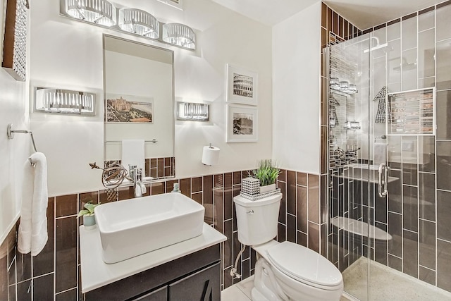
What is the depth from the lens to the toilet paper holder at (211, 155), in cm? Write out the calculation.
Edges: (208, 146), (208, 165)
Real size across the view ≈ 15.7 cm
Apparent size = 165 - 146 = 19 px
Focal length ≈ 220 px
Depth = focal length · real size / apparent size = 220 · 15.7 / 19 = 181.8 cm
